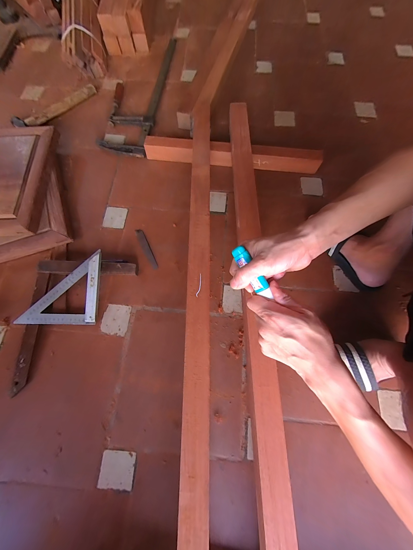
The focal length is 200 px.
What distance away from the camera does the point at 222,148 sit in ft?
2.015

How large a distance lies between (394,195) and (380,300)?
0.372 m

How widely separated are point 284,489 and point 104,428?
369 millimetres

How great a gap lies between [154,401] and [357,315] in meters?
0.545

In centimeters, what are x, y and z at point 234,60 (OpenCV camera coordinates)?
(11.3, -87.6, 79.9)

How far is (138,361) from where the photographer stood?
470 millimetres

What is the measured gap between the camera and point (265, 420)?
34.6 cm

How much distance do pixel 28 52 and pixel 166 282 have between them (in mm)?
1207

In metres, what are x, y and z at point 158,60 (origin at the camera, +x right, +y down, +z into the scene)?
(-0.202, -0.904, 0.825)

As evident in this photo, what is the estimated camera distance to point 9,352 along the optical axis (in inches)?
19.08

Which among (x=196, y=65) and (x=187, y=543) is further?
(x=196, y=65)

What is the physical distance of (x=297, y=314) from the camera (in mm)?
257

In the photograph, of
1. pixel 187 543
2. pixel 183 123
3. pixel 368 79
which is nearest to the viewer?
pixel 187 543

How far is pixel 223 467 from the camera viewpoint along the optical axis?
405 mm

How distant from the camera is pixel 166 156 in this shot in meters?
0.635

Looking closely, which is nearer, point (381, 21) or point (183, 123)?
point (183, 123)

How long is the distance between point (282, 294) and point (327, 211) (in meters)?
0.126

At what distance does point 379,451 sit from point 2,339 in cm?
75.7

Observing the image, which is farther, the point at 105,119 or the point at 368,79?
the point at 368,79

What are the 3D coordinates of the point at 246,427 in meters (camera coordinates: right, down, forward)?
(0.088, 0.336, 0.431)

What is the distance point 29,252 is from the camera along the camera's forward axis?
547 millimetres

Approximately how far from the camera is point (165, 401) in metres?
0.437

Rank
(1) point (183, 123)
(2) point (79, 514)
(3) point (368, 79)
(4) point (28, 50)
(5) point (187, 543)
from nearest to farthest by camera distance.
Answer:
(5) point (187, 543) < (2) point (79, 514) < (1) point (183, 123) < (4) point (28, 50) < (3) point (368, 79)
